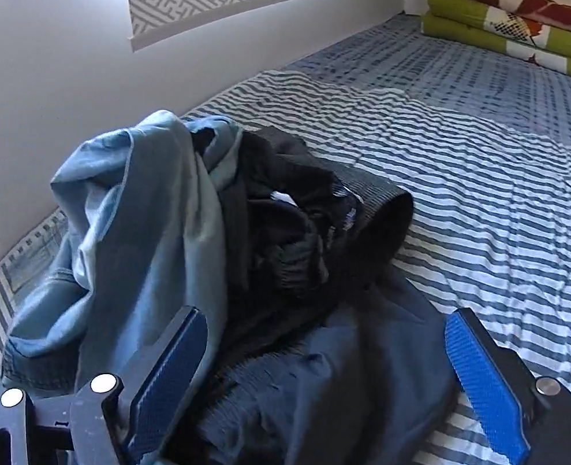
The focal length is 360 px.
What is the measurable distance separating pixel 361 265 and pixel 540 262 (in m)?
0.233

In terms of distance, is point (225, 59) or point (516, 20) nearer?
point (225, 59)

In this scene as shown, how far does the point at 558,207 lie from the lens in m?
0.407

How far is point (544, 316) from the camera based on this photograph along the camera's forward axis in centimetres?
29.8

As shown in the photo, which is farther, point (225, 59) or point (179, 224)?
point (225, 59)

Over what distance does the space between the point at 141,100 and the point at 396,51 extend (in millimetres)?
808

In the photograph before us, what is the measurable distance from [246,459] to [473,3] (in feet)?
4.521

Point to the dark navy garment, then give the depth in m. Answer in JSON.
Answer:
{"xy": [323, 410], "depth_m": 0.214}

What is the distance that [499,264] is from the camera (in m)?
0.359

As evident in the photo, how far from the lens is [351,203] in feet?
1.075

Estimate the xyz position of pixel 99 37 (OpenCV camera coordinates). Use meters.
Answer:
(-0.332, -0.326, 0.487)

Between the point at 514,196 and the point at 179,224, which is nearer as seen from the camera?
the point at 179,224

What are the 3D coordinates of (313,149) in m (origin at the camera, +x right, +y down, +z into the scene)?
(0.046, -0.137, 0.579)

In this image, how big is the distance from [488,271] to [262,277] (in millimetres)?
253

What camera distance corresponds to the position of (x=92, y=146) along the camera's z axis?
28.2 cm

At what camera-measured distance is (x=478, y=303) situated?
33.0 centimetres

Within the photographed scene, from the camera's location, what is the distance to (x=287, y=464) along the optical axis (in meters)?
0.189

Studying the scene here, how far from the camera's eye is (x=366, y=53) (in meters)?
0.991
